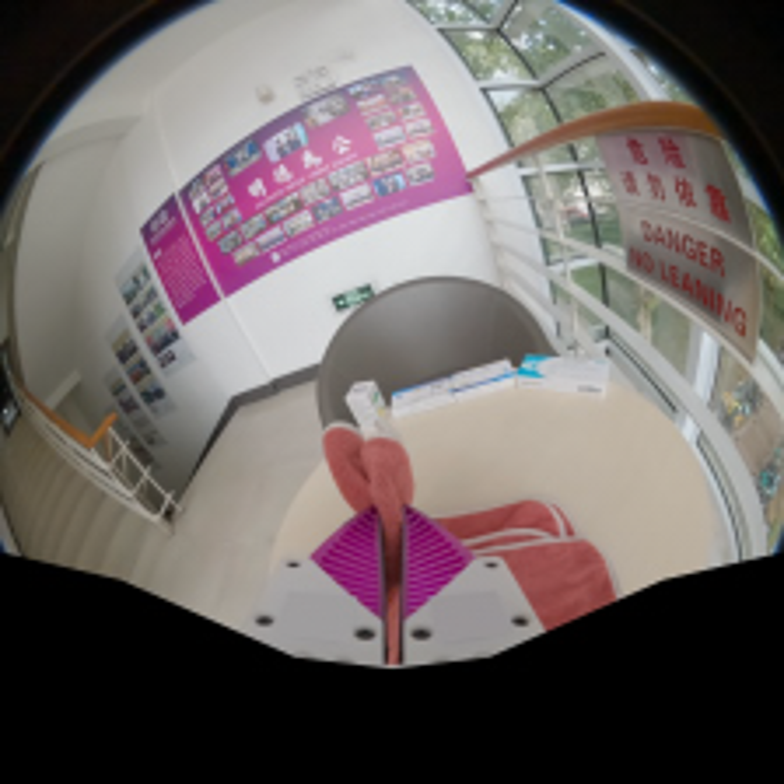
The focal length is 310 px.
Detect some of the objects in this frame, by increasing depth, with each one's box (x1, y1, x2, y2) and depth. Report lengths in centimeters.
- small white box: [518, 354, 609, 396], 45.3 cm
- small white box: [452, 360, 514, 399], 51.3 cm
- small white box: [346, 382, 396, 438], 51.4 cm
- small white box: [392, 378, 455, 416], 52.1 cm
- gray chair: [318, 276, 553, 427], 111.5 cm
- purple wall poster: [182, 66, 472, 294], 162.0 cm
- purple wall poster: [140, 196, 220, 326], 192.5 cm
- green exit sign: [332, 284, 374, 312], 227.1 cm

